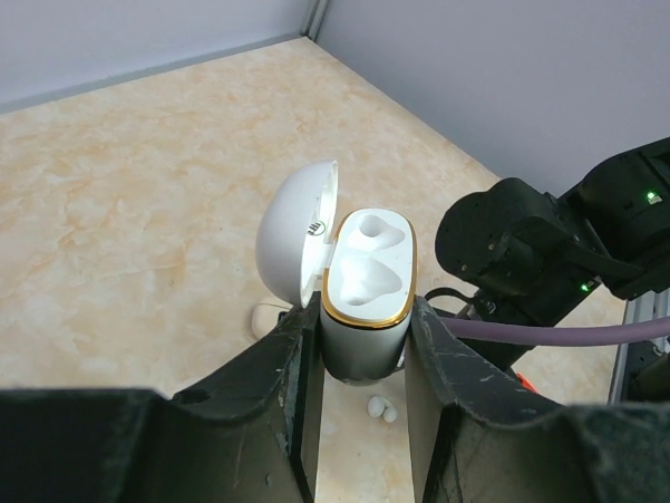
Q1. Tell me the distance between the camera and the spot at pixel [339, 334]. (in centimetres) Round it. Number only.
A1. 11

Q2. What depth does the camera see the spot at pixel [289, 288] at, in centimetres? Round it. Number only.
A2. 12

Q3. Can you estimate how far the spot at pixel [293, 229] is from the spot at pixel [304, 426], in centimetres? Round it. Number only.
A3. 5

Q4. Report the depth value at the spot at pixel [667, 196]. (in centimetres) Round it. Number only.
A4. 28

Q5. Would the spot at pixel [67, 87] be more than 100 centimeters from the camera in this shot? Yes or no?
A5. no

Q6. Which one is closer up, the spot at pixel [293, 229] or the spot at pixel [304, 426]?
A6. spot at pixel [304, 426]

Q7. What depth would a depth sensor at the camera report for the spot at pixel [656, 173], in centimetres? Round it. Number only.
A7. 29

